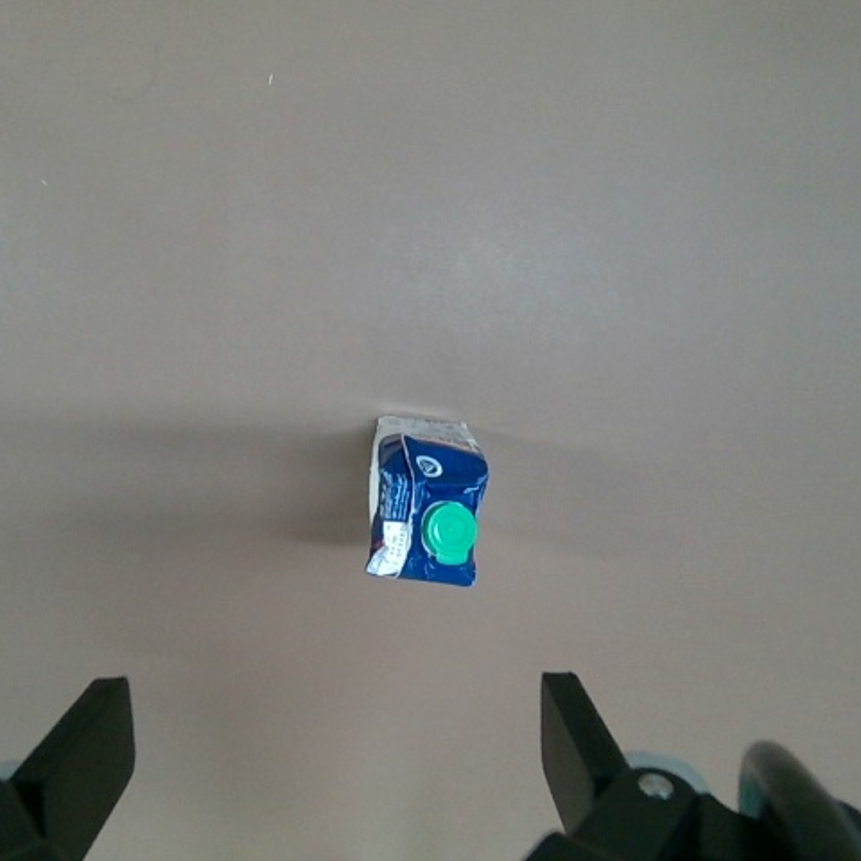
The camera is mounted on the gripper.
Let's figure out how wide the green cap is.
31 mm
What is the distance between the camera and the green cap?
404 mm
